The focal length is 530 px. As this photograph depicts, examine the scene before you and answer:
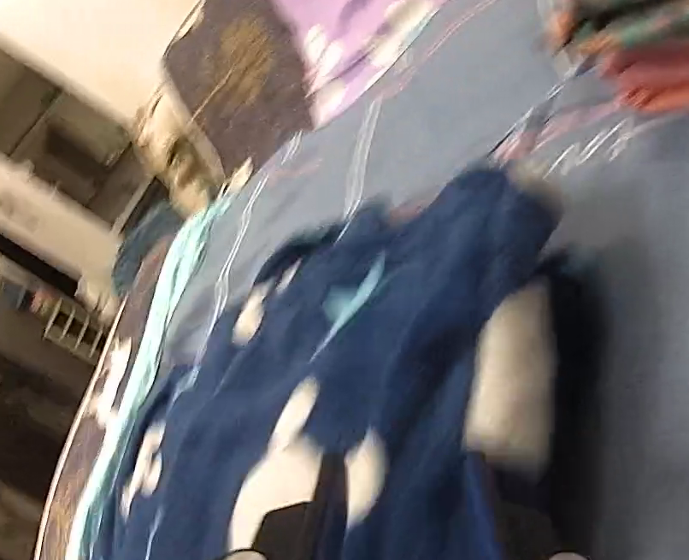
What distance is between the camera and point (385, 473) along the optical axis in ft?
0.470

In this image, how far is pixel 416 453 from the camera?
0.462 feet

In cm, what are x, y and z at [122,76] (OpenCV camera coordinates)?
(-81.2, -74.5, 169.5)

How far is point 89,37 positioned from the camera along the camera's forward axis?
158.6 cm

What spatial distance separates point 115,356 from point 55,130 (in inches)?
133.35

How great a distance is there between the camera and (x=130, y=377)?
3.117 feet

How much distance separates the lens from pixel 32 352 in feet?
13.862

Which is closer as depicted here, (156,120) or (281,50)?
(281,50)

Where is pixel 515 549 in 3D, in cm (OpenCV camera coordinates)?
(2.8, 4.5, 7.7)

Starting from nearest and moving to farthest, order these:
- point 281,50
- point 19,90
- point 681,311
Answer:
point 681,311 < point 281,50 < point 19,90

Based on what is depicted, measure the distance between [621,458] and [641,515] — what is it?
0.020m

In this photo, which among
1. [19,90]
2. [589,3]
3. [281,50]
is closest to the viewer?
[589,3]

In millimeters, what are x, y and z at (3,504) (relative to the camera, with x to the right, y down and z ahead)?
(-3313, 1992, 3903)

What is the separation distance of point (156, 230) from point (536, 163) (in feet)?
4.455

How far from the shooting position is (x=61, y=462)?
3.303 ft

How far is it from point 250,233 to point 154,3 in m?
1.034

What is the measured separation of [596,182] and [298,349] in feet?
0.535

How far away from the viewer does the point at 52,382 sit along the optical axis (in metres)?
4.438

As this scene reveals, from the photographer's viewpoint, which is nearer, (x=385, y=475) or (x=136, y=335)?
(x=385, y=475)

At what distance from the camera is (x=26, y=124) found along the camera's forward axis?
330.0cm

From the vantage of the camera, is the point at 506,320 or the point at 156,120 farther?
the point at 156,120

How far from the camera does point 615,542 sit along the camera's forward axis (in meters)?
0.113

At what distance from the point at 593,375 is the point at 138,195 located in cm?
369.1
